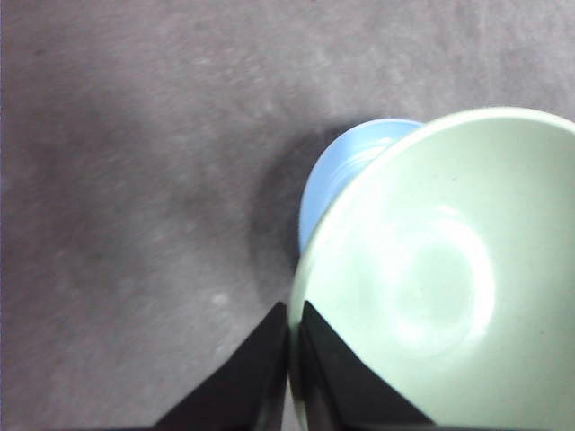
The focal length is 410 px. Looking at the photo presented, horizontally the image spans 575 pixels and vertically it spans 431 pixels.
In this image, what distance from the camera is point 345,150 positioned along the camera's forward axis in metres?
0.31

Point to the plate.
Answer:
(338, 179)

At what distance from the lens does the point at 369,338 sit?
0.15 m

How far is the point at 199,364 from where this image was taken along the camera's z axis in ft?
0.82

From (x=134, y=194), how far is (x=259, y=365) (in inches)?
8.16

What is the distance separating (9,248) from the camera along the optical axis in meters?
0.23

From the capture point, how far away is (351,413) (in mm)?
69

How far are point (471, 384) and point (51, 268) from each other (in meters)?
0.22

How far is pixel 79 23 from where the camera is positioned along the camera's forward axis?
279mm

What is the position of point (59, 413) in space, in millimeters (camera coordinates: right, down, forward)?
(-125, 105, 217)

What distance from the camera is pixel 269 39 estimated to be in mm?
336

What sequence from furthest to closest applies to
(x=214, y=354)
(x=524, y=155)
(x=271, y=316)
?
1. (x=214, y=354)
2. (x=524, y=155)
3. (x=271, y=316)

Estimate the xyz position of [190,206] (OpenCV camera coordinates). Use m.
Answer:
(-0.070, -0.006, 0.275)

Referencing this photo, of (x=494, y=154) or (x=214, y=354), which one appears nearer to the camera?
(x=494, y=154)

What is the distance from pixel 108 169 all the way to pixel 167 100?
0.215 ft

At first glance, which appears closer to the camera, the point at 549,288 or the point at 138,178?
the point at 549,288

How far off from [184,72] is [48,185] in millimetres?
122

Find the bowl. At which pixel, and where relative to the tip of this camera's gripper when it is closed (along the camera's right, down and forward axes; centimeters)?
(449, 278), offset (6.2, -0.4, 4.2)

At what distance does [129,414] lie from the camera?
0.754ft
